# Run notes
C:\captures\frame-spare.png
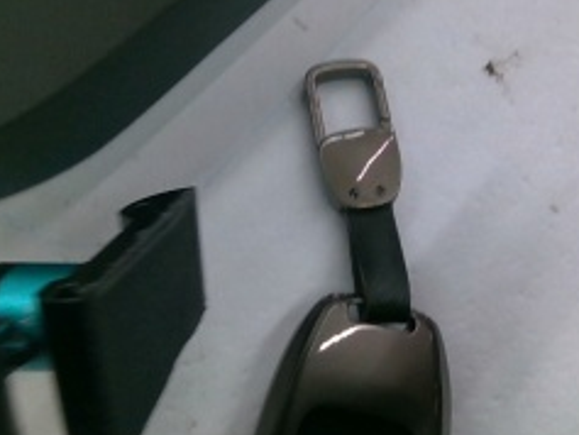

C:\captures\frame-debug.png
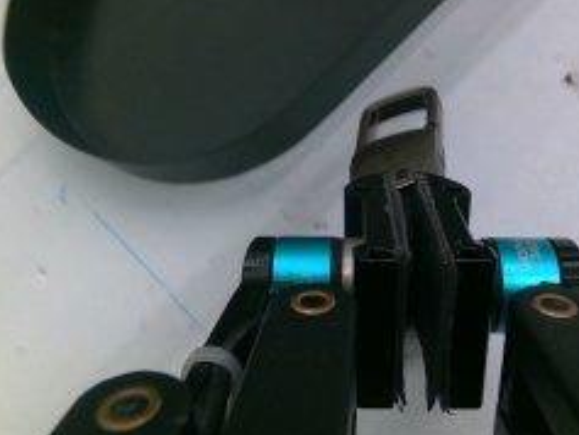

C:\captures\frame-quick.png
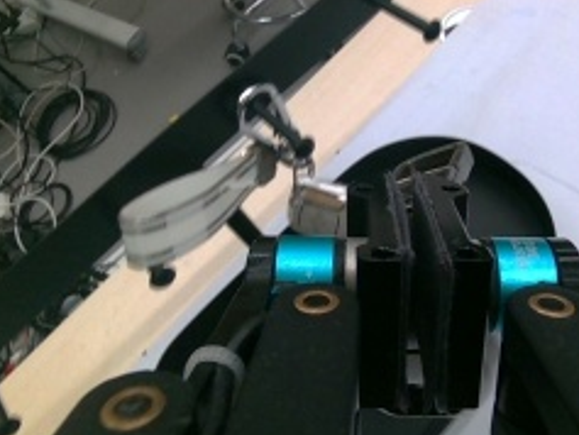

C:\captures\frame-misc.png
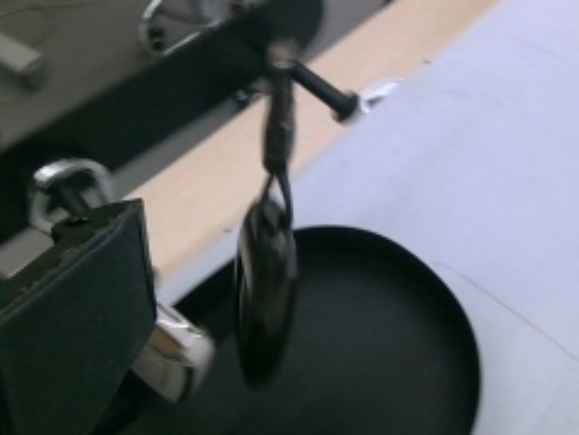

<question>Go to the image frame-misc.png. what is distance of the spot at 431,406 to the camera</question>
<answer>The depth is 267 mm.</answer>
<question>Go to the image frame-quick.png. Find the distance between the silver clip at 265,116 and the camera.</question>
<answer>Roughly 197 mm.</answer>
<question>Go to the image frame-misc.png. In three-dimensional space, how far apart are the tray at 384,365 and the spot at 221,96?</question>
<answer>Looks like 183 mm.</answer>
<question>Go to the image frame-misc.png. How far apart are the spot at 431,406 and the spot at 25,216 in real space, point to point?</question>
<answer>Just about 210 mm.</answer>
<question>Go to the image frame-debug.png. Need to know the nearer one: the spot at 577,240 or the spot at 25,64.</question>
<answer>The nearer one is the spot at 577,240.</answer>
